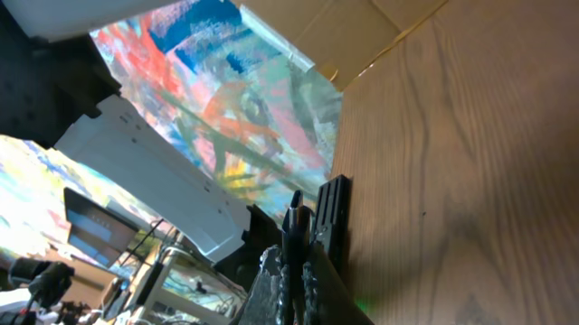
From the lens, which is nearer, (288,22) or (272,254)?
(272,254)

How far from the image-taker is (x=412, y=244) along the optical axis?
341mm

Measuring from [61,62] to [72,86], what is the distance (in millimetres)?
20

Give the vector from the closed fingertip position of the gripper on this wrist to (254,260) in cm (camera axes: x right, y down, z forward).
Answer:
(-3.6, 7.8, 23.6)

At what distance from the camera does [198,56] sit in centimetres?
85.9

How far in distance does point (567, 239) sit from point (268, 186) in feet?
3.494

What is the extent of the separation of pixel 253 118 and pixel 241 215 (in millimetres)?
690

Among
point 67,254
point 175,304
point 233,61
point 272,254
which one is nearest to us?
point 272,254

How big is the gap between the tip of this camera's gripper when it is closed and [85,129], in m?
0.230

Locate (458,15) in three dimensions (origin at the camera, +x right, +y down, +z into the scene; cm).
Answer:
(31.4, -26.7, 53.3)

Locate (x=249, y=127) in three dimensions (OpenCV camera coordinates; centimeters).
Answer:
(-13.1, -11.6, 102.8)

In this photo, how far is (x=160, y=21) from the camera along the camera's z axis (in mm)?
805

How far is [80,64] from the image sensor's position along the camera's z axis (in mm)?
251

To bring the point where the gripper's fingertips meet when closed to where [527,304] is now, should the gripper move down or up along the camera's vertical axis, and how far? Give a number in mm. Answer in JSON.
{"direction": "down", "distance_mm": 76}

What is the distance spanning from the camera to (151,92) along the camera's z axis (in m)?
1.010

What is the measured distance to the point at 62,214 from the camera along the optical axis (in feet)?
6.342

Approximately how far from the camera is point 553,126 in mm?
281

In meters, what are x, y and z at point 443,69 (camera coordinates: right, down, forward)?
(0.258, -0.151, 0.479)

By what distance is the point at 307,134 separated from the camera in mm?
986

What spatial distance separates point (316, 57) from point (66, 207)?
155.5cm

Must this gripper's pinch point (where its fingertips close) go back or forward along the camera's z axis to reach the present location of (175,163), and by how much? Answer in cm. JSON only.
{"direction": "forward", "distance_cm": 19.8}

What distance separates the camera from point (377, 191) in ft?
1.463

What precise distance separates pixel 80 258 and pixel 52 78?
3069 mm

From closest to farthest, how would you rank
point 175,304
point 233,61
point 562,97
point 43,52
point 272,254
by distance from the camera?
1. point 272,254
2. point 43,52
3. point 562,97
4. point 233,61
5. point 175,304

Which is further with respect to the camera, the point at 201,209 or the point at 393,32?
the point at 393,32

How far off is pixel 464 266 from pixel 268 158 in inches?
34.75

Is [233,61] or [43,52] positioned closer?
[43,52]
